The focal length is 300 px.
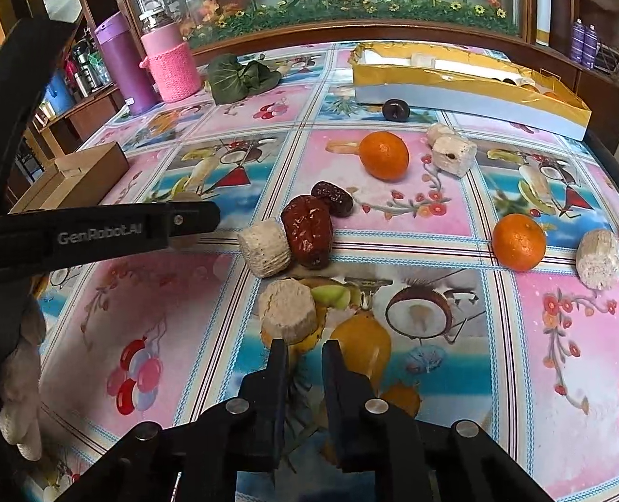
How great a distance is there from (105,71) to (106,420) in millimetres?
1880

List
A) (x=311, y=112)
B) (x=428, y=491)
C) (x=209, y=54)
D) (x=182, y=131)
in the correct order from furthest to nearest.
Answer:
(x=209, y=54), (x=182, y=131), (x=311, y=112), (x=428, y=491)

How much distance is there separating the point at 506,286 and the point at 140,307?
21.8 cm

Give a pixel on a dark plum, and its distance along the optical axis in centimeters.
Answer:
(396, 108), 25.1 centimeters

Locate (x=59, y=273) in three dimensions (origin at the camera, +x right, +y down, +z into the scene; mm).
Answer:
(-230, 16, 203)

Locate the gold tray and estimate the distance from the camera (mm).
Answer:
[460, 99], 252 mm

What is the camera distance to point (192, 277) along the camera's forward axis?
0.17 metres

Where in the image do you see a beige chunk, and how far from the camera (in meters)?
(287, 314), 0.134 meters

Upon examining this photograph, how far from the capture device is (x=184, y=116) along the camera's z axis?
0.38 m

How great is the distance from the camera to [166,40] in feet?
1.18

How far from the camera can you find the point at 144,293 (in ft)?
0.56

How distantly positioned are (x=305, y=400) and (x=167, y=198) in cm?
20.5

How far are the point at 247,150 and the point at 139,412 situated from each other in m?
0.23

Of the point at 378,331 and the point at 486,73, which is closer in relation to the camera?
the point at 378,331

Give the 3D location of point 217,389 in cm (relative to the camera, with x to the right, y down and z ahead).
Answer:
(-4.4, 6.5, 12.6)

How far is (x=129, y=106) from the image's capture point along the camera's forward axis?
1.500ft

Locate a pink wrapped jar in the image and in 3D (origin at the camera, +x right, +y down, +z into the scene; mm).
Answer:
[171, 60], at (-224, -323, 382)

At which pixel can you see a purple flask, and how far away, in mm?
[122,62], 385 mm

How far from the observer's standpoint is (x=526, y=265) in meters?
0.13

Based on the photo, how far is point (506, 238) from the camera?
0.14m

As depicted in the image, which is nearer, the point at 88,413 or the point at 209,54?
the point at 88,413

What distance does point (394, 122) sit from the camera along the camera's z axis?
262mm
